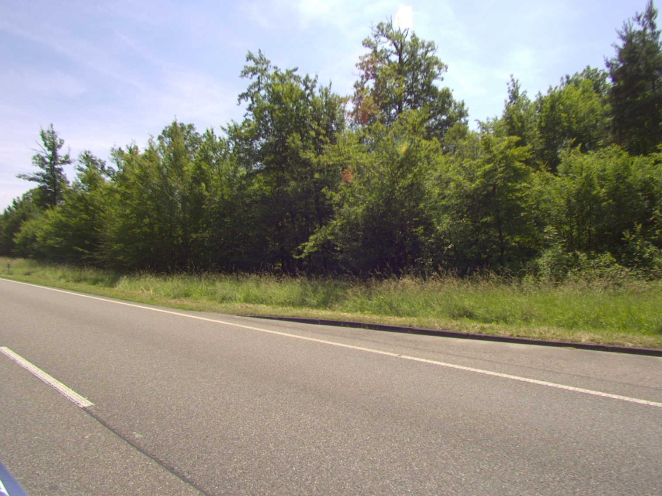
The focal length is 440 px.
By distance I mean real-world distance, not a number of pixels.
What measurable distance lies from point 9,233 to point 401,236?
238 ft

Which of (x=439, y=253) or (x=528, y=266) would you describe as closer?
(x=528, y=266)

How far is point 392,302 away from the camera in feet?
39.1

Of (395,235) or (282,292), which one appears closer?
(282,292)

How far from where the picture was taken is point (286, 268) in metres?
27.2

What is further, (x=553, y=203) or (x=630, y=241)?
(x=553, y=203)

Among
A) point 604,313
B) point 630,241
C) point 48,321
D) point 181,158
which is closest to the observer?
point 604,313

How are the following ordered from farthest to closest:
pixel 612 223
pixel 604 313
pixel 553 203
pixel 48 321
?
pixel 553 203 → pixel 612 223 → pixel 48 321 → pixel 604 313

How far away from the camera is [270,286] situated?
16.1 meters

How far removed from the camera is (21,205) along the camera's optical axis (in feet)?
255

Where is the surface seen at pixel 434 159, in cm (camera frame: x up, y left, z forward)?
(399, -480, 2017)

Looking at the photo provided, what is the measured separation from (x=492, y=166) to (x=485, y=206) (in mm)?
1506

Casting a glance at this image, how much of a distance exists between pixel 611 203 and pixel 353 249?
9093 mm

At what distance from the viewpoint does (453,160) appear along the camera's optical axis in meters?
18.8

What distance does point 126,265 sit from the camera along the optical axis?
31.8 meters

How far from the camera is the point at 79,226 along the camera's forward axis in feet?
115

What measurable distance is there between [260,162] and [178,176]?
636cm

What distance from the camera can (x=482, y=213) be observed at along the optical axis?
51.8 feet

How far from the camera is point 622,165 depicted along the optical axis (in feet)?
48.1

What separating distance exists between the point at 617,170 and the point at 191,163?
2105cm

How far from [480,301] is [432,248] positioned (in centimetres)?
596

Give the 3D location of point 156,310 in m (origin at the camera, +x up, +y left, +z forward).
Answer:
(-1.64, 4.74, 11.86)

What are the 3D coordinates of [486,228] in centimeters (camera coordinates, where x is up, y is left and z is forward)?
(67, -550, 1535)
